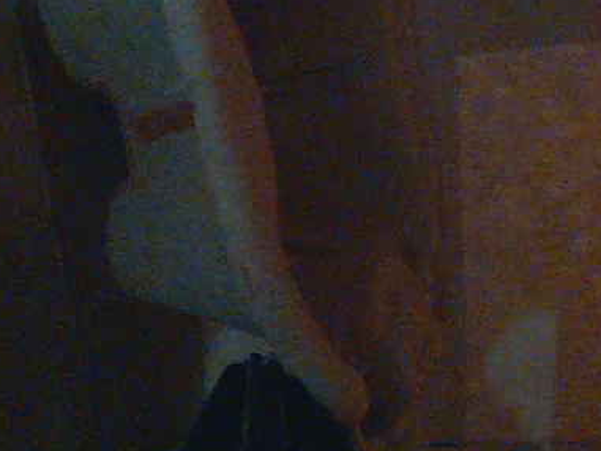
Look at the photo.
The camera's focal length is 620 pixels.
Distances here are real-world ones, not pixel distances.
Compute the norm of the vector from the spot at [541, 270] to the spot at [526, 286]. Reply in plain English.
Looks like 0.5 centimeters.
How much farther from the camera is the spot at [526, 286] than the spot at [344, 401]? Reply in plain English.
Roughly 6.5 centimeters farther from the camera.
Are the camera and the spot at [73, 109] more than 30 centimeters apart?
No.
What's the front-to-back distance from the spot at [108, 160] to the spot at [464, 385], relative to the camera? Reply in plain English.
My estimate is 2.4 centimeters.
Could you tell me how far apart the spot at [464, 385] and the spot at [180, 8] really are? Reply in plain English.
12.2 centimeters or so.
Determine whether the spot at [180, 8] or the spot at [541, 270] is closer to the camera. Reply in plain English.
The spot at [180, 8], by the look of it.
